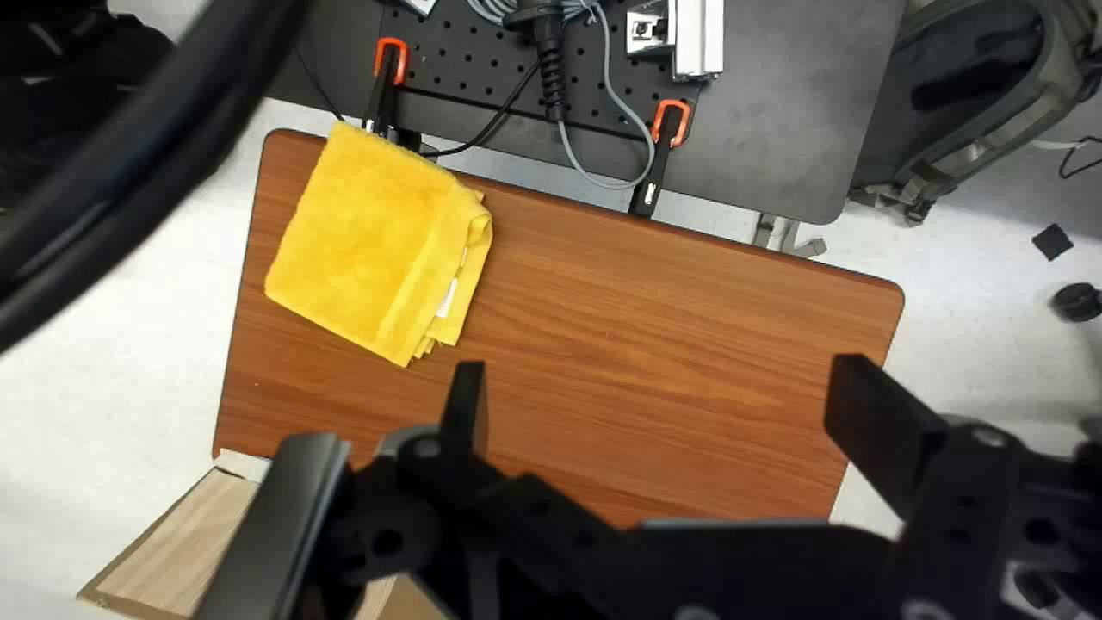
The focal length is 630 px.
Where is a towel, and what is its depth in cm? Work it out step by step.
Location: (384, 246)
Opposite edges: (347, 339), (428, 161)
Span in the image = √((428 − 347)² + (339 − 161)²) = 196 px
Physical span ≈ 17.4 cm
Distance = focal length × physical span / span in the image = 630 × 17.4 / 196 = 55.9 cm
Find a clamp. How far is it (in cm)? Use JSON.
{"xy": [675, 113], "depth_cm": 56.3}
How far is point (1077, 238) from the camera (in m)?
1.238
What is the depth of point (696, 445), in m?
0.580
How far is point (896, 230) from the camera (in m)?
1.268
